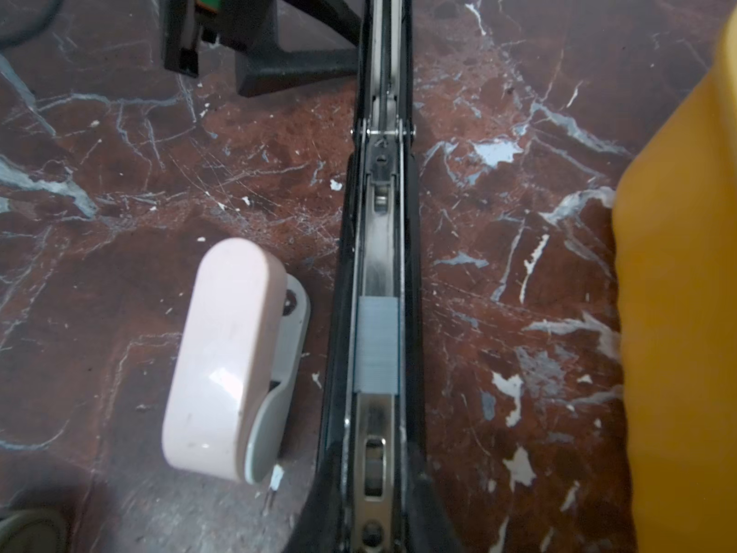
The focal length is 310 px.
From the viewpoint of this photo, the yellow tray near (727, 287) is 6.9 cm away.
Given the pink mini stapler near (229, 364) and the spot at (216, 195), the farther one from the lens is the spot at (216, 195).
Comparing the spot at (685, 432) and the spot at (285, 426), the smaller distance from the camera belongs to the spot at (685, 432).
Comparing the spot at (39, 68) and the spot at (504, 271), the smaller distance from the camera belongs to the spot at (504, 271).
